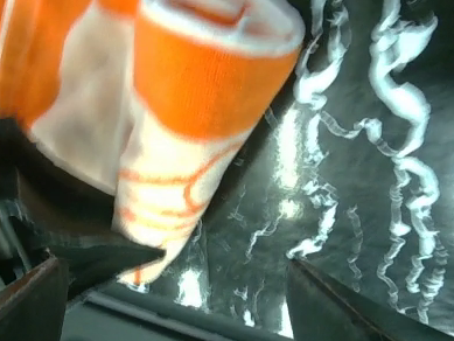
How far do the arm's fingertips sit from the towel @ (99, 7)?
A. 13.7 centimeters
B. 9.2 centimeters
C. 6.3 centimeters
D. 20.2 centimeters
D. 20.2 centimeters
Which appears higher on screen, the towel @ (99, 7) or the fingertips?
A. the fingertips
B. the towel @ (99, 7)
B. the towel @ (99, 7)
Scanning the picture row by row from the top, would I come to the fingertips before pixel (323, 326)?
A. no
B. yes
B. yes
